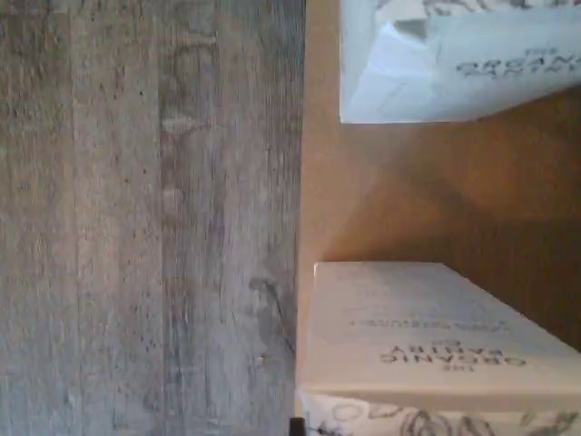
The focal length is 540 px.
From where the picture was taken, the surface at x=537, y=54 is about 11 cm away.
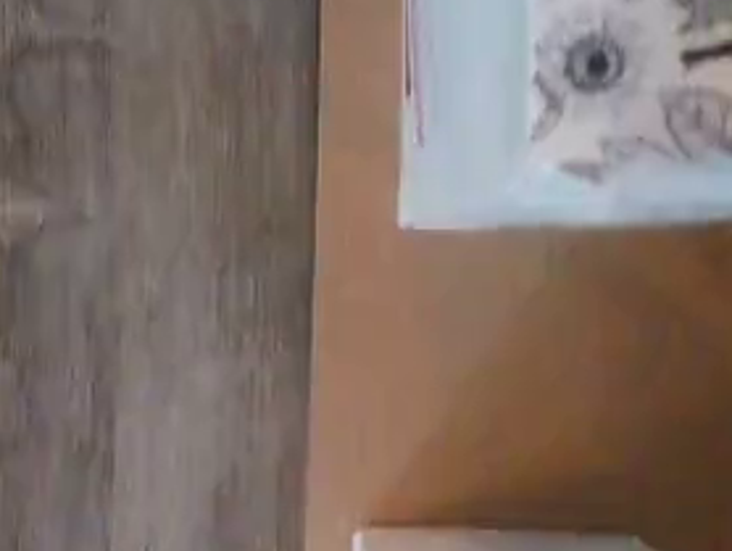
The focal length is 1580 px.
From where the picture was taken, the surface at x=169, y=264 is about 44 cm away.
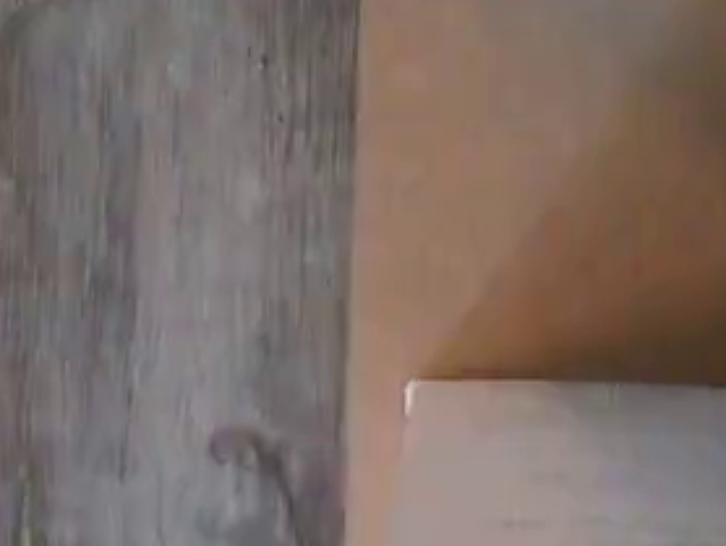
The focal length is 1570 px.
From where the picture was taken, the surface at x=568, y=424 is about 24 cm away.
